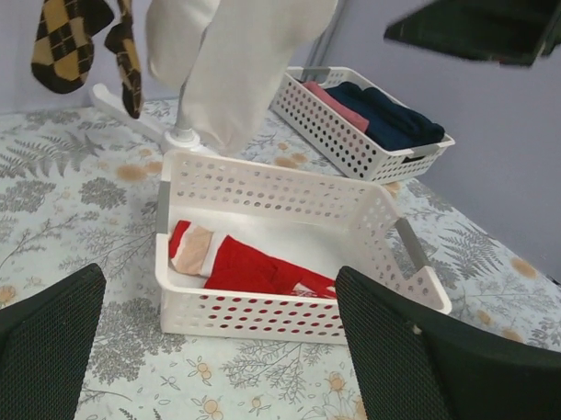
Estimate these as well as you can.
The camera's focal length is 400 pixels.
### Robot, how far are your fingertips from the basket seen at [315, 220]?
About 43.3 centimetres.

